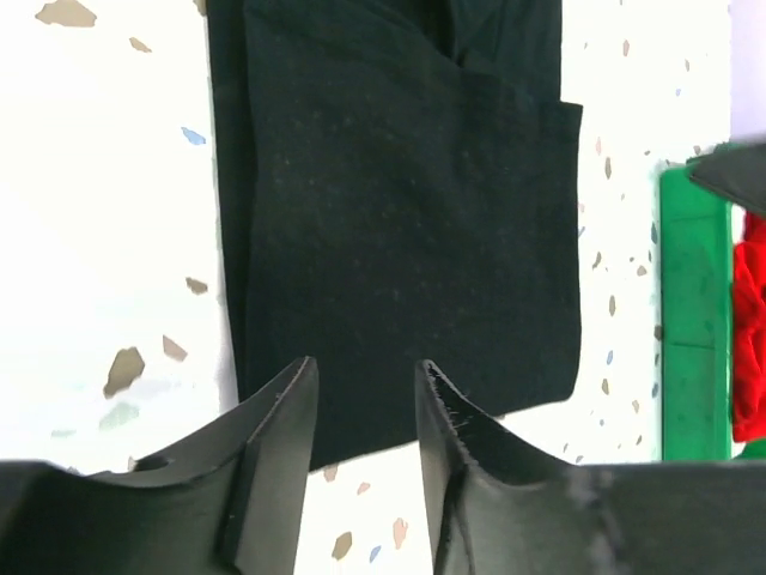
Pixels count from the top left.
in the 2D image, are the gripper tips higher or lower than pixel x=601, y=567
higher
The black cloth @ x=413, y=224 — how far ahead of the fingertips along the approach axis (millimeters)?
120mm
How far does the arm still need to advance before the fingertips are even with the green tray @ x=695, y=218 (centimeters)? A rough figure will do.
25cm
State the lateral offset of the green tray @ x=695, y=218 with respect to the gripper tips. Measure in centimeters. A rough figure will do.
right 29cm
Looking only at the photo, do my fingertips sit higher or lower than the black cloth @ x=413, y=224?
lower
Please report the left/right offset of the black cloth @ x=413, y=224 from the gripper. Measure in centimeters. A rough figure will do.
right 2cm
